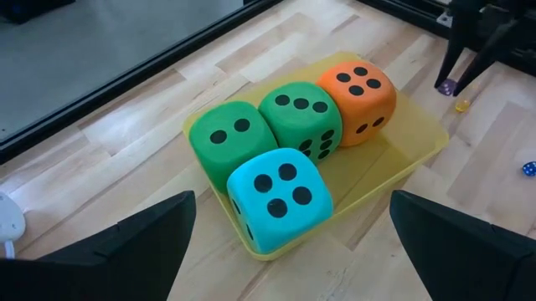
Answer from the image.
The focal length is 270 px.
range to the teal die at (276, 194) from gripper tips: 5.1in
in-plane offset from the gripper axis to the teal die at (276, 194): left by 0.2in / down by 2.3in
